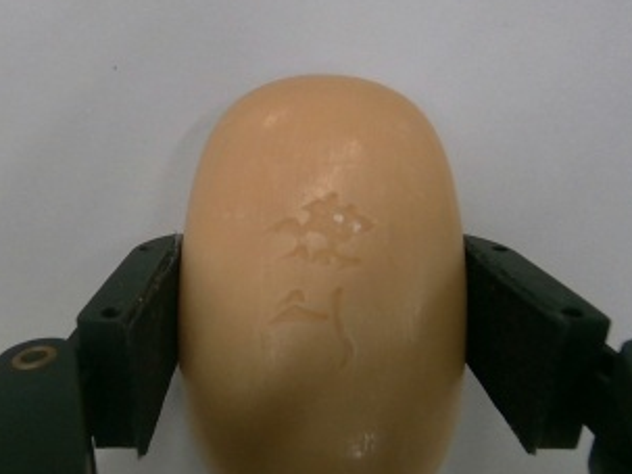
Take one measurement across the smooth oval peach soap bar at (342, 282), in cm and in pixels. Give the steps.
True size ≈ 5.2 cm
Edge pixels: (182, 282), (464, 282)
Apparent size = 464 - 182 = 282 px
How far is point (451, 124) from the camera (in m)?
0.11
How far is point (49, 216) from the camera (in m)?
0.12
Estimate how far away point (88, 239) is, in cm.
11.3
